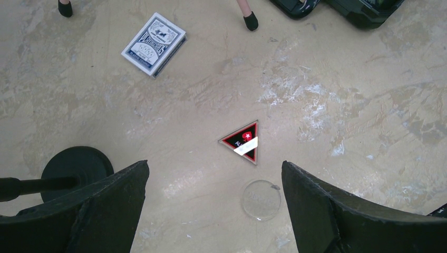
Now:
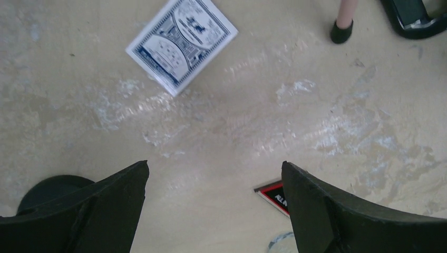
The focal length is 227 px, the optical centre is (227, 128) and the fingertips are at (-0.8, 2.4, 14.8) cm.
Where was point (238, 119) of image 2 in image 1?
[197, 88]
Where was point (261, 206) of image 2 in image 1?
[227, 155]
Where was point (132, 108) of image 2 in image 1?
[126, 92]
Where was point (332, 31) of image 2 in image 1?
[246, 23]
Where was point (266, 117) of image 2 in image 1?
[216, 84]
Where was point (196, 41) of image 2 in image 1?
[161, 41]
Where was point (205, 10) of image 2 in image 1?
[165, 25]
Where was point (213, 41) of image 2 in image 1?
[171, 40]
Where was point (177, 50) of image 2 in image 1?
[151, 48]
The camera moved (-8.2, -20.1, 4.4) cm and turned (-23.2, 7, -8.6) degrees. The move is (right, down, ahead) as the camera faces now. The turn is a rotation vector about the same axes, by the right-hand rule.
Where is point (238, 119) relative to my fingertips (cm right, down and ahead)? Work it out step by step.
Same point in image 1: (197, 88)
Lens distortion: small
Without the rotation = (197, 88) rotated by (23.2, -7, 8.6) degrees = (175, -31)
Parallax in y = -31 - 119 = -150 px
Pixels from centre = -31 - 128 = -159 px
Depth = (focal length · move down - pixels from centre · move ahead) / parallax = (227 · (-20.1) - (-159) · 4.4) / (-150) = (-4562.7 - (-699.6)) / (-150) = -3863.1 / (-150) = 25.8 cm
Right of the camera = (x - centre x) · depth / focal length = (238 - 227) · 25.8 / 227 = 1.3 cm
Down from the camera = (y - centre y) · depth / focal length = (119 - 128) · 25.8 / 227 = -1.0 cm
Offset = (right, down, depth) - fingertips = (1.3, -1.0, 25.8) - (-0.8, 2.4, 14.8) = (2.1, -3.4, 11.0) cm
Between the fingers? no
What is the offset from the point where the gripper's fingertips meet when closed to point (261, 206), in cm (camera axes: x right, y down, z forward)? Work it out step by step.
Same point in image 1: (227, 155)
Lens distortion: small
Without the rotation = (227, 155) rotated by (23.2, -7, 8.6) degrees = (201, 59)
Parallax in y = 59 - 206 = -147 px
Pixels from centre = 59 - 128 = -69 px
Depth = (focal length · move down - pixels from centre · move ahead) / parallax = (227 · (-20.1) - (-69) · 4.4) / (-147) = (-4562.7 - (-303.6)) / (-147) = -4259.1 / (-147) = 29.0 cm
Right of the camera = (x - centre x) · depth / focal length = (261 - 227) · 29.0 / 227 = 4.3 cm
Down from the camera = (y - centre y) · depth / focal length = (206 - 128) · 29.0 / 227 = 10.0 cm
Offset = (right, down, depth) - fingertips = (4.3, 10.0, 29.0) - (-0.8, 2.4, 14.8) = (5.1, 7.6, 14.2) cm
Between the fingers? no
